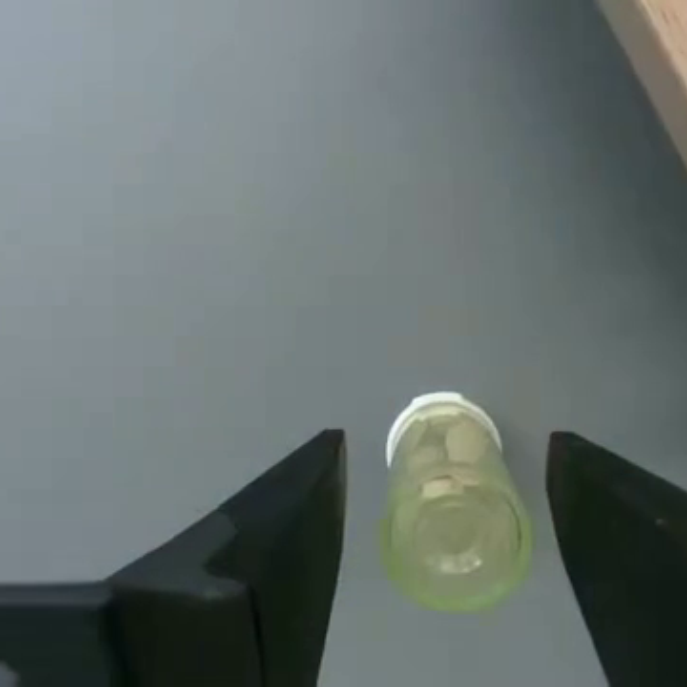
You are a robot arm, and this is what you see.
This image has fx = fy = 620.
Give the along-axis distance from the fingertip plane to the white cap at (445, 397). (Unit: inches) Format: JSON
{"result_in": 1.2}

